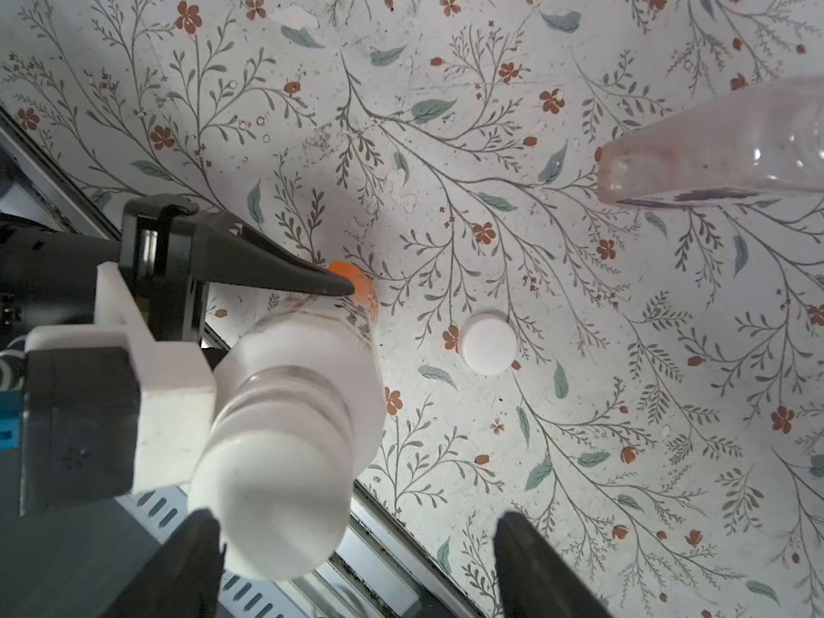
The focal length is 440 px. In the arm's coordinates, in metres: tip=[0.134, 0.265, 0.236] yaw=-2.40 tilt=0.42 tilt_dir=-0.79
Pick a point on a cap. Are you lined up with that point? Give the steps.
Cap: at (271, 510)
Spot straight below the gripper: (360, 515)
Offset right in the image ≈ -0.021 m
Offset up in the image ≈ 0.003 m
Image right, in the arm's axes = (cos(yaw), sin(yaw)) = (cos(-2.40), sin(-2.40)) = (-0.737, -0.675)
Image up, in the arm's axes = (-sin(yaw), cos(yaw)) = (0.675, -0.737)
Move = offset right × image right + offset up × image up = -0.021 × (-0.737, -0.675) + 0.003 × (0.675, -0.737) = (0.018, 0.012) m
Target = tip + move = (0.134, 0.265) + (0.018, 0.012) = (0.152, 0.277) m
Length of the move = √(0.018² + 0.012²) = 0.022 m
Lined up (within 0.02 m)? 0.022 ≥ 0.02, so no
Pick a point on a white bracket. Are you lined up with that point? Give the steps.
White bracket: at (169, 381)
Spot straight below the gripper: (360, 515)
Offset right in the image ≈ -0.052 m
Offset up in the image ≈ 0.026 m
Image right, in the arm's axes = (cos(yaw), sin(yaw)) = (cos(-2.40), sin(-2.40)) = (-0.737, -0.675)
Image up, in the arm's axes = (-sin(yaw), cos(yaw)) = (0.675, -0.737)
Move = offset right × image right + offset up × image up = -0.052 × (-0.737, -0.675) + 0.026 × (0.675, -0.737) = (0.056, 0.016) m
Target = tip + move = (0.134, 0.265) + (0.056, 0.016) = (0.190, 0.281) m
Length of the move = √(0.056² + 0.016²) = 0.058 m
Lined up (within 0.02 m)? 0.058 ≥ 0.02, so no
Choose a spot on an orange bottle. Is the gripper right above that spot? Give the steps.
Orange bottle: at (305, 375)
Spot straight below the gripper: (360, 515)
Offset right in the image ≈ -0.017 m
Offset up in the image ≈ 0.026 m
Image right, in the arm's axes = (cos(yaw), sin(yaw)) = (cos(-2.40), sin(-2.40)) = (-0.737, -0.675)
Image up, in the arm's axes = (-sin(yaw), cos(yaw)) = (0.675, -0.737)
Move = offset right × image right + offset up × image up = -0.017 × (-0.737, -0.675) + 0.026 × (0.675, -0.737) = (0.030, -0.008) m
Target = tip + move = (0.134, 0.265) + (0.030, -0.008) = (0.164, 0.257) m
Length of the move = √(0.030² + (-0.008)²) = 0.031 m
Lined up (within 0.02 m)? 0.031 ≥ 0.02, so no
